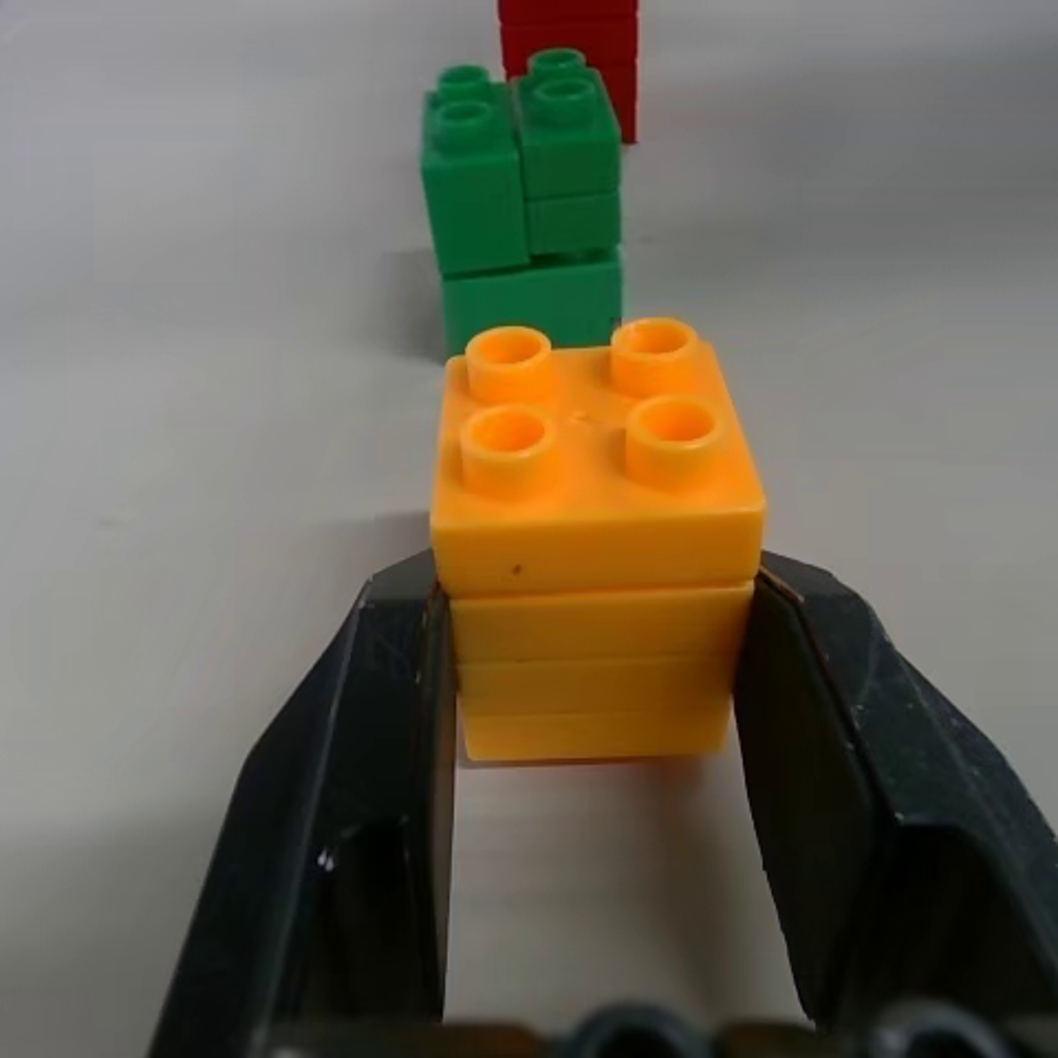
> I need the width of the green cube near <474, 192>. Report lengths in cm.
1.5 centimetres
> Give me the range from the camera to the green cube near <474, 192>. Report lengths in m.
0.131 metres
